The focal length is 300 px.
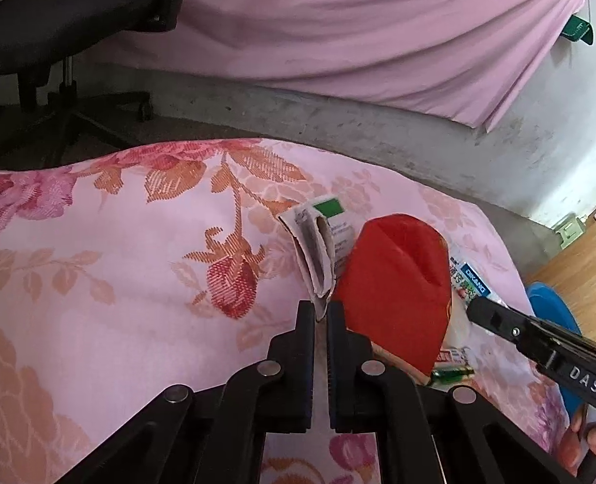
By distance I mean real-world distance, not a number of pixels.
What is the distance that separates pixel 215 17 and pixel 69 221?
774 millimetres

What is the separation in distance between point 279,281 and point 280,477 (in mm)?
90

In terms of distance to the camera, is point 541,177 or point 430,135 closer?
point 430,135

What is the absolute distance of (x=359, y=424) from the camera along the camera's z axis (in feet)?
0.211

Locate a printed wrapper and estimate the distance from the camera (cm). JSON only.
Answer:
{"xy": [471, 285], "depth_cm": 18.4}

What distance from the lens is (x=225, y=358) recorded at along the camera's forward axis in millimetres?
105

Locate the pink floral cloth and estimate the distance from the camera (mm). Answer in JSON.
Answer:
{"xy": [120, 294], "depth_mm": 101}

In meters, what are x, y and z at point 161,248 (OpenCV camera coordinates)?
(-0.062, 0.003, 0.125)

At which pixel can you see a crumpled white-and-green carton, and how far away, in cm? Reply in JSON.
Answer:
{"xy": [321, 241], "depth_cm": 14.3}

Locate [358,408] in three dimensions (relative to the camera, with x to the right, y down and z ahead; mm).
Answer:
(15, 43, 66)

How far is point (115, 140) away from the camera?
0.609 metres

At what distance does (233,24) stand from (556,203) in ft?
7.969

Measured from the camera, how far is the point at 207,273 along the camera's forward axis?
5.04 inches

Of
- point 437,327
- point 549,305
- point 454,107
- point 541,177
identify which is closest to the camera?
point 437,327

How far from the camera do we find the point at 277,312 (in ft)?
0.431

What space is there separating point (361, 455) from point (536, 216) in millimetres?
2475

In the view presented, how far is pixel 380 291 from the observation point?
0.136m

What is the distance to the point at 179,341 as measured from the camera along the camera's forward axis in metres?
0.101

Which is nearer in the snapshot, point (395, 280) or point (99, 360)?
point (99, 360)

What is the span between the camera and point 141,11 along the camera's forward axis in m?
0.326

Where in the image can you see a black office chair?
(57, 19)

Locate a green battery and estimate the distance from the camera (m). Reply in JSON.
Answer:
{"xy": [452, 374], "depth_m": 0.144}

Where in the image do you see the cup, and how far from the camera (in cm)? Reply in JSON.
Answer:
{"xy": [391, 289], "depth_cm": 13.7}
